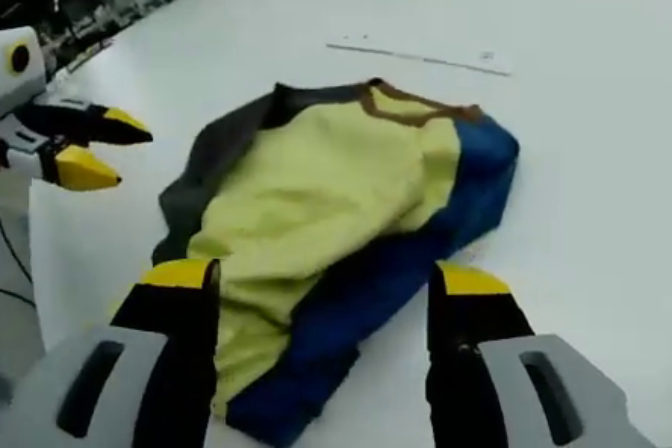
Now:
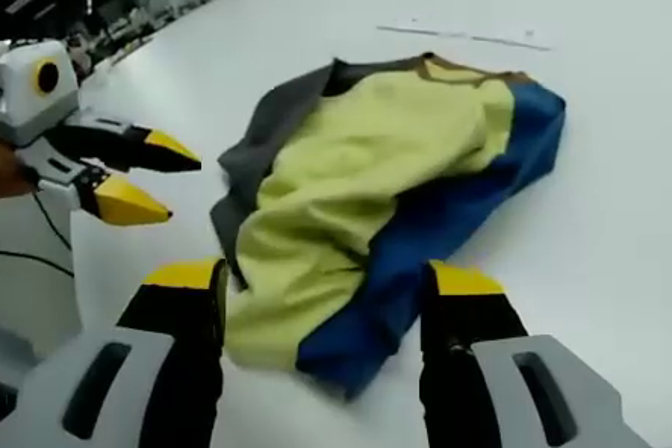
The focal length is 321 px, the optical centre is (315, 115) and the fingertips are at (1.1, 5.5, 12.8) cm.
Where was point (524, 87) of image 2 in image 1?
[474, 126]
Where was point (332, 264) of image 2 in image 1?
[256, 329]
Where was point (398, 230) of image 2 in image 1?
[324, 301]
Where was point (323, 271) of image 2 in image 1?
[248, 335]
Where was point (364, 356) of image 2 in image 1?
[288, 418]
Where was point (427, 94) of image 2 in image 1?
[368, 136]
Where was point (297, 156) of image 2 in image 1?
[227, 210]
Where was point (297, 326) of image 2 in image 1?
[226, 386]
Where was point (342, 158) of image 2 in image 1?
[273, 215]
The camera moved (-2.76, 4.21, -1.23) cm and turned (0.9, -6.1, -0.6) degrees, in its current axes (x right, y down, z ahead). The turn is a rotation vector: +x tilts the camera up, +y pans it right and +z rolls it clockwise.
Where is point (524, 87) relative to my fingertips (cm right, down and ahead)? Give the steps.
In image 1: (474, 126)
Lens distortion: too large to triangulate
Depth ≈ 25.5 cm
Right of the camera ≈ 19.6 cm
Down from the camera ≈ -2.7 cm
Offset = (right, down, depth) − fingertips = (19.6, -2.7, 25.5) − (1.1, 5.5, 12.8) = (18.5, -8.2, 12.7) cm
Between the fingers? no
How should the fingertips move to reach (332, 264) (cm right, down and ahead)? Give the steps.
In image 1: (256, 329)
Lens distortion: too large to triangulate
Depth ≈ 16.8 cm
Right of the camera ≈ 0.9 cm
Down from the camera ≈ 8.4 cm
Offset = (right, down, depth) − fingertips = (0.9, 8.4, 16.8) − (1.1, 5.5, 12.8) = (-0.2, 2.9, 4.0) cm
Between the fingers? no
